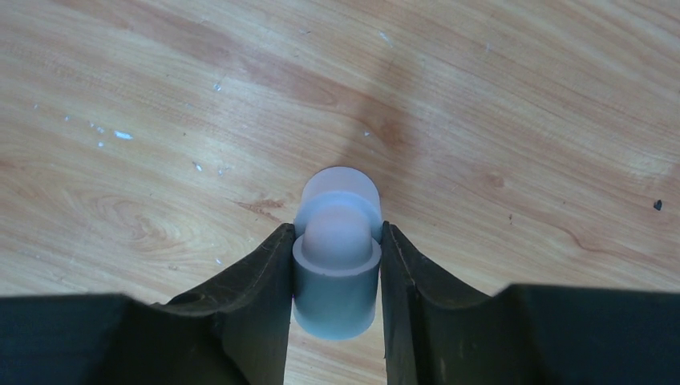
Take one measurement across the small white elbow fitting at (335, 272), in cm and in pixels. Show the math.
True size ~ 7.1 cm
Edges: (332, 339), (341, 167)
Size in the image = sqrt((341 - 332)**2 + (339 - 167)**2) = 172 px
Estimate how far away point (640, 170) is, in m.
0.152
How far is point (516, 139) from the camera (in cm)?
15.1
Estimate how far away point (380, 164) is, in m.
0.160
